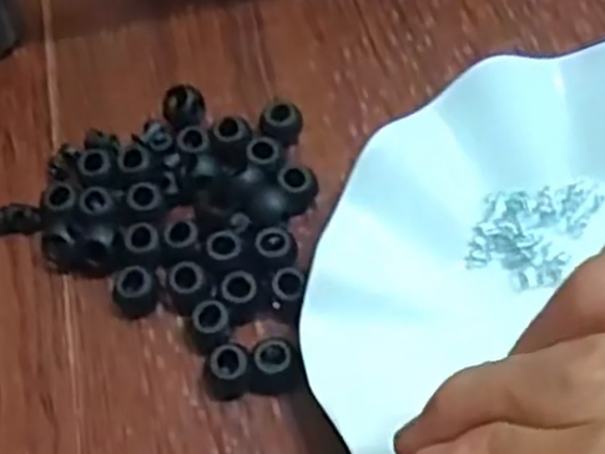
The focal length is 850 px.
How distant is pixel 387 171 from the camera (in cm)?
27.6

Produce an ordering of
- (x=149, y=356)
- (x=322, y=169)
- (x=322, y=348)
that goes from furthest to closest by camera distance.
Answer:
(x=322, y=169)
(x=149, y=356)
(x=322, y=348)

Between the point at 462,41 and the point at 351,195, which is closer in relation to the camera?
the point at 351,195

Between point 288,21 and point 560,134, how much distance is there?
0.388 ft

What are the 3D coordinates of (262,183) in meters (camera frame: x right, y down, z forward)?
(-0.014, -0.015, 0.288)

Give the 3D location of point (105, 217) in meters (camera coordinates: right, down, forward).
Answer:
(-0.068, -0.003, 0.287)

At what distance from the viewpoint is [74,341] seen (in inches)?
10.99

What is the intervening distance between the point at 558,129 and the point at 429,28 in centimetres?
7.4

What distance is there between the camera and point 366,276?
0.866 ft

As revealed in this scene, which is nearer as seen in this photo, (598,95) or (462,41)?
(598,95)

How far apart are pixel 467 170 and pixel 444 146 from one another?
1.1 centimetres

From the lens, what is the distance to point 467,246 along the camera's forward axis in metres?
0.277

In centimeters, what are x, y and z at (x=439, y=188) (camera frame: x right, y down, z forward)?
(4.5, -1.3, 28.0)

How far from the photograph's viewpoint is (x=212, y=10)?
0.348 m

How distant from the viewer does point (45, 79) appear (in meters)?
0.335

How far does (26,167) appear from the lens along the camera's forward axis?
313 millimetres

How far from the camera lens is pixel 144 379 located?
27.0 centimetres

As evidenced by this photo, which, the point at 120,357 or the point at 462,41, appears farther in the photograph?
the point at 462,41

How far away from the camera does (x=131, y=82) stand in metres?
0.331

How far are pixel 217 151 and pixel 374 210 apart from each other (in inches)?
2.46

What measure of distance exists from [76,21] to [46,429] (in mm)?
173

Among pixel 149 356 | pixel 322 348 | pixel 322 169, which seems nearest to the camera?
pixel 322 348

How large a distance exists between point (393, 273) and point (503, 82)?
0.078m
